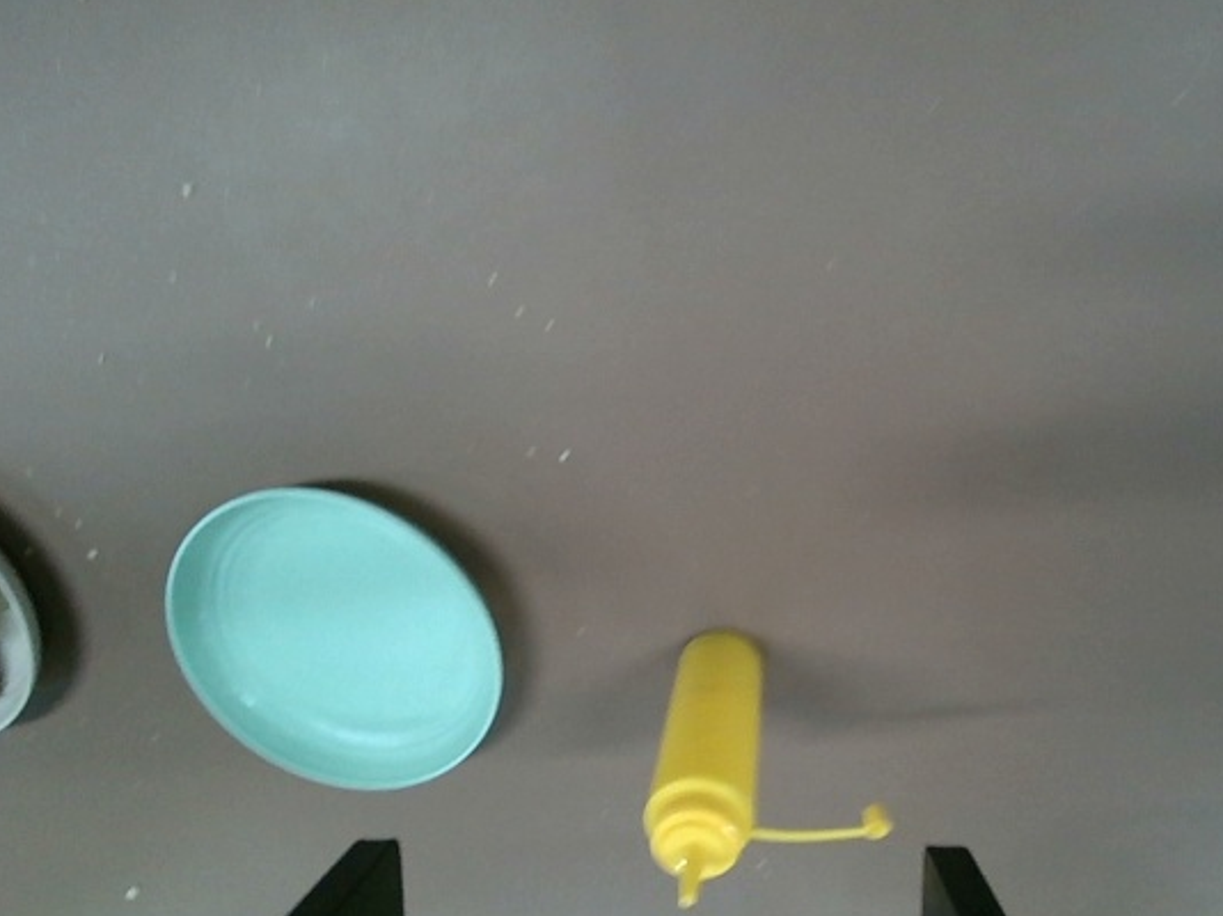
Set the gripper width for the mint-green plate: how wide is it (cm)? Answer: 19.8 centimetres
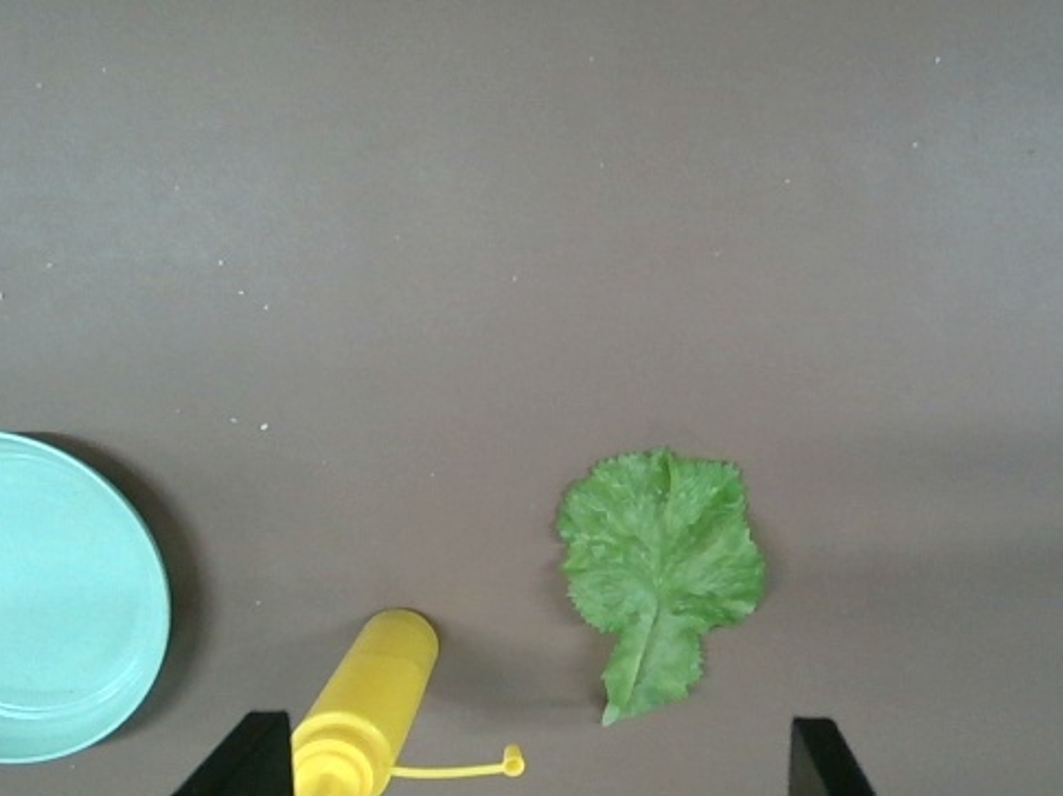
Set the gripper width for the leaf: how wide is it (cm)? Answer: 11.2 centimetres
